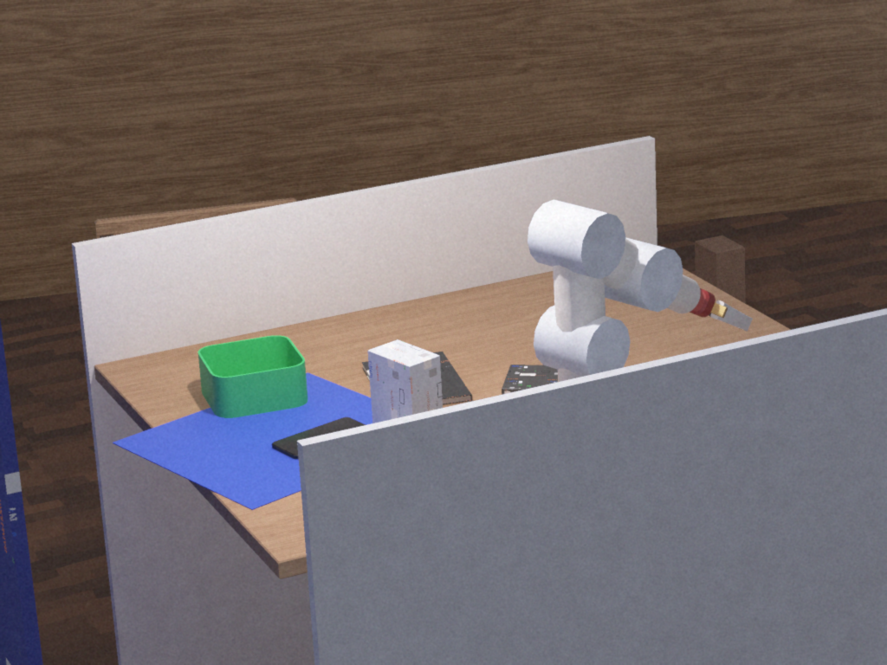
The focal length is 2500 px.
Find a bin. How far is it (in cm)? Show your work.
Pixel: (253, 377)
Edge pixels: (201, 384), (305, 368)
Size in the image = sqrt((305 - 201)^2 + (384 - 368)^2) = 105 px
Actual size: about 17.5 cm
Distance from the camera = focal length * actual size / size in the image = 2500 * 17.5 / 105 = 416.7 cm
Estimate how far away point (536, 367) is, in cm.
405.3
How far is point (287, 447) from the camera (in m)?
3.906
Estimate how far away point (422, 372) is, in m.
3.790
